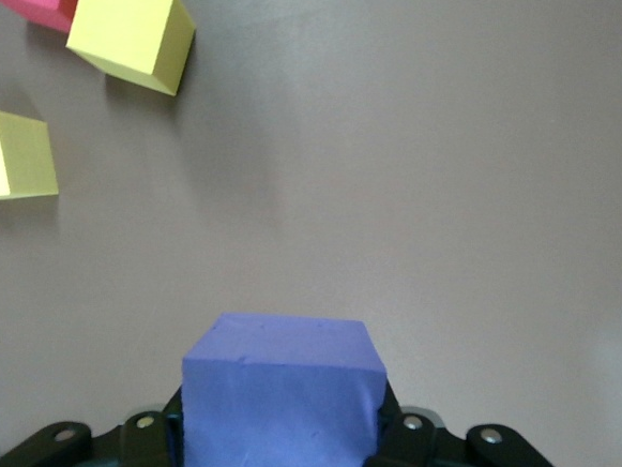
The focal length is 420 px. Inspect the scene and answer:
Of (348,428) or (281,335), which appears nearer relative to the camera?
(348,428)

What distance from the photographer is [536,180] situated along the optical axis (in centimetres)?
37.7

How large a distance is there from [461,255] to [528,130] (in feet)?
0.42

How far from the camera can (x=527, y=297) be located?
38.7 cm

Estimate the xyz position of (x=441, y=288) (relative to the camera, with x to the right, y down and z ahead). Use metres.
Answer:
(0.122, 0.052, 0.384)

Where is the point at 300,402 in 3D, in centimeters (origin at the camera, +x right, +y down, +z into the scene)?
(-0.3, 4.8, 11.8)

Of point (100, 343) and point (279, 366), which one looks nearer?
point (279, 366)

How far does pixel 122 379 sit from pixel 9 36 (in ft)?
1.02

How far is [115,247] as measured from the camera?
37.0cm

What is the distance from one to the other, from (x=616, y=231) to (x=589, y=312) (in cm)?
8.0

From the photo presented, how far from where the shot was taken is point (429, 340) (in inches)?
15.29

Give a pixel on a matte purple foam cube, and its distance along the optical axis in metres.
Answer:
[282, 406], 0.117 metres

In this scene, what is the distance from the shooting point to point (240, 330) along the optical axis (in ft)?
0.49

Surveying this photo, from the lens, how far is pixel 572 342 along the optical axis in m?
0.39

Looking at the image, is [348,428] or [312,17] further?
[312,17]

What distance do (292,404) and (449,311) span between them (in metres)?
0.30

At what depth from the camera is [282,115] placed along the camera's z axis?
36.5cm

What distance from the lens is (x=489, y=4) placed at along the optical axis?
362 millimetres
